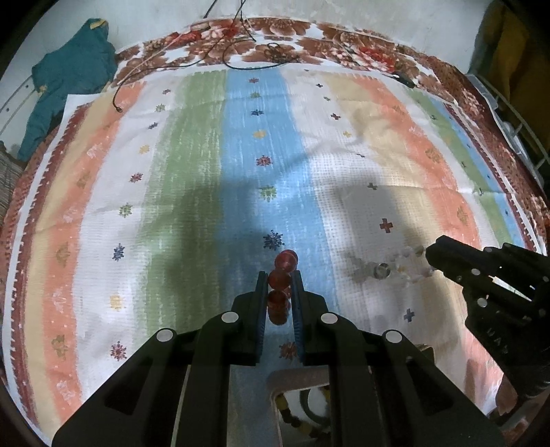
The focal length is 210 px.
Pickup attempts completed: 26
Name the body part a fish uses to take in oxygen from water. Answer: A fish uses its gills to take in oxygen from water.
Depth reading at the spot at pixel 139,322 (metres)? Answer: 0.169 meters
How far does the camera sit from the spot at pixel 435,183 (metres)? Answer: 0.287 meters
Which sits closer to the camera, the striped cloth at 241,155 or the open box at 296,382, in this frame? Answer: The open box
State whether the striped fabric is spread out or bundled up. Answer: Spread out
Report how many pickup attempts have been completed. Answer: 26 pickup attempts have been completed.
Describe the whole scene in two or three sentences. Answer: A striped, patterned cloth in white, green, blue and orange is spread across the view, with a reddish-brown and white patterned fabric along its far edge. Black gripper parts reach in from the bottom and the right, and a dark cable lies across the top. A teal cloth hangs in the upper left corner.
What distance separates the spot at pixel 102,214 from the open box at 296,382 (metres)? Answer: 0.301 meters
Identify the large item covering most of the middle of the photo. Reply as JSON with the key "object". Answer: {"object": "striped cloth"}
